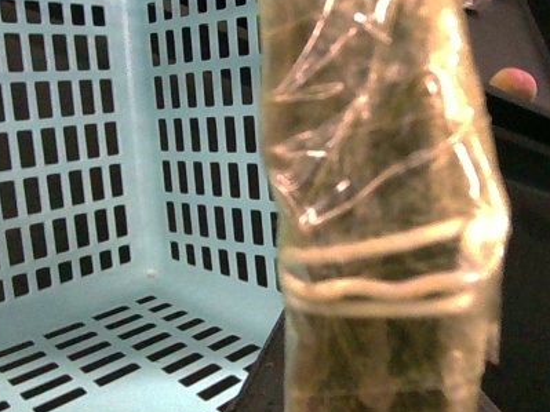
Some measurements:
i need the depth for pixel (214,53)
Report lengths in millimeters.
Roughly 297 mm
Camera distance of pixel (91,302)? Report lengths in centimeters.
Roughly 33.3 cm
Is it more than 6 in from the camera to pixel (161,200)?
Yes
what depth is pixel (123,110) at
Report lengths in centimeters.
Roughly 33.7 cm
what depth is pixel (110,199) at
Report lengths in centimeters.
Roughly 34.3 cm
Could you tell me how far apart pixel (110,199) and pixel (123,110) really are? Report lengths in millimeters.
Roughly 55 mm
